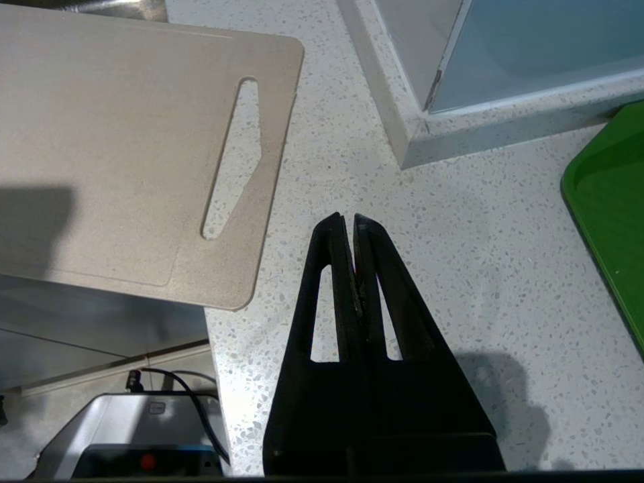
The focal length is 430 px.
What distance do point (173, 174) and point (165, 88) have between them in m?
0.088

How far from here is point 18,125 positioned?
36.0 cm

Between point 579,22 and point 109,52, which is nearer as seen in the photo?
point 579,22

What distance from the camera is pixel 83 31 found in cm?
39.5

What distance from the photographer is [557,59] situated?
0.959 ft

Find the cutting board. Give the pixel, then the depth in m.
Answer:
(66, 148), 0.353 m

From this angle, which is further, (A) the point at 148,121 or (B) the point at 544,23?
(A) the point at 148,121

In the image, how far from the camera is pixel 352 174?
0.351 m

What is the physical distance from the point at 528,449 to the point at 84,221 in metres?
0.359

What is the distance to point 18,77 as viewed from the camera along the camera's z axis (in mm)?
376

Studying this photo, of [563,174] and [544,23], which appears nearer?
[544,23]

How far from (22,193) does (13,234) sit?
0.118 ft

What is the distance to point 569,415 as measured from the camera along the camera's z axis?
0.288 meters

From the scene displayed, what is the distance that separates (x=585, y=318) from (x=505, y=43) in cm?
19.8

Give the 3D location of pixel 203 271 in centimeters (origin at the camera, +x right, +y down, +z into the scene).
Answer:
(-8.9, 2.3, 31.8)

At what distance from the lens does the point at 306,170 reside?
35.2 cm

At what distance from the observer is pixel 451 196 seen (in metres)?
0.345

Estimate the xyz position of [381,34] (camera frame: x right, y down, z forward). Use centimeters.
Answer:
(4.7, -16.3, 34.0)
